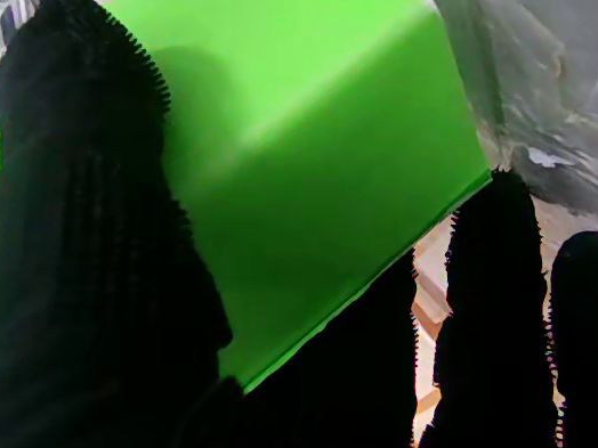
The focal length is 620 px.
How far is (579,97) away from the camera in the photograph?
3.57 inches

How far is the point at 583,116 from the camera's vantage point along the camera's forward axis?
9.3 centimetres

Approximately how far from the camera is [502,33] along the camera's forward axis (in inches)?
3.82

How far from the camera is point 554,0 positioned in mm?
79

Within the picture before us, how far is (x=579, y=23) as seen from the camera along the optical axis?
78mm

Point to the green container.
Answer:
(296, 111)

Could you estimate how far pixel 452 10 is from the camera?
4.22 inches
